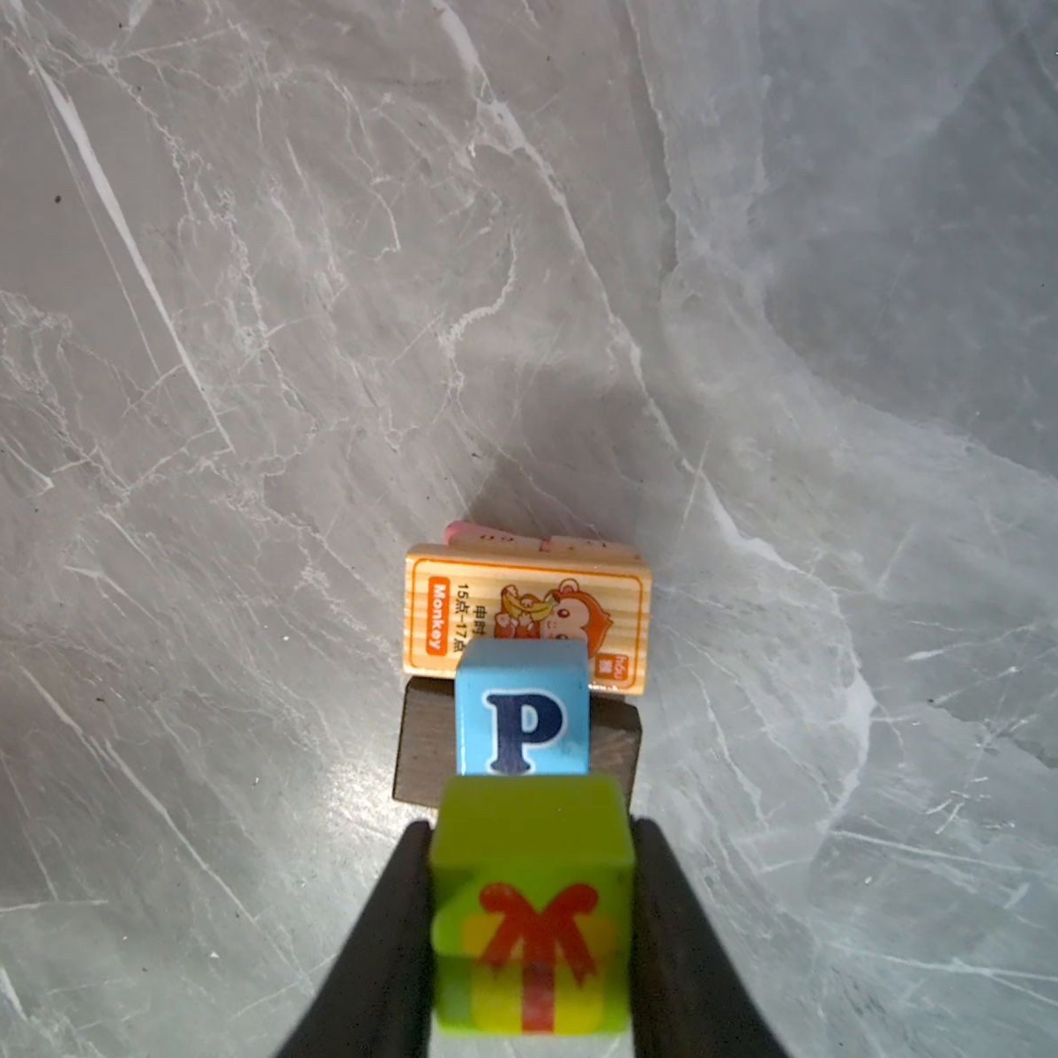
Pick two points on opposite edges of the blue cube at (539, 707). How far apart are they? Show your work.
Physical size ≈ 2.8 cm
Endpoints: (456, 707), (589, 707)
Size in pixels = 589 - 456 = 133 px
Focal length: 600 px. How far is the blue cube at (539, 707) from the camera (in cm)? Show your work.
Depth = focal length * physical size / size in pixels = 600 * 2.8 / 133 = 12.6 cm
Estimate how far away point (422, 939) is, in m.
0.080
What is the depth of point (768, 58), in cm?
18.3
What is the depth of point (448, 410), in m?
0.200
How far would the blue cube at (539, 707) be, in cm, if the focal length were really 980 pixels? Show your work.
Depth = focal length * physical size / size in pixels = 980 * 2.8 / 133 = 20.6 cm
